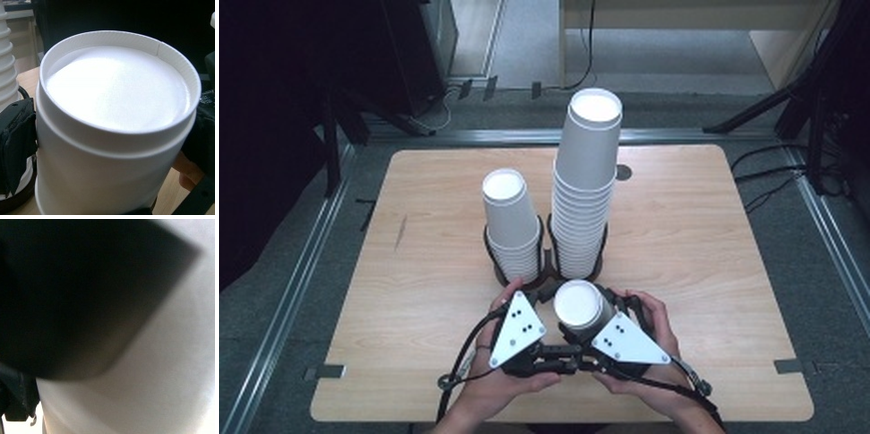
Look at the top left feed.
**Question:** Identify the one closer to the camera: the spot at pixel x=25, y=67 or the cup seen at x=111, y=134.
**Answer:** cup seen at x=111, y=134

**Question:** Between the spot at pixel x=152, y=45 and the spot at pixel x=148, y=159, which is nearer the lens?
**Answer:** spot at pixel x=148, y=159

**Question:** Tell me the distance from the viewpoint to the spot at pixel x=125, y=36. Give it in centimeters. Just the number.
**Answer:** 9.6

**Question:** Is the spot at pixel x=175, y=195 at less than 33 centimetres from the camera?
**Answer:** yep

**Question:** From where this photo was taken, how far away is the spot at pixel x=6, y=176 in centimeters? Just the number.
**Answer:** 6.8

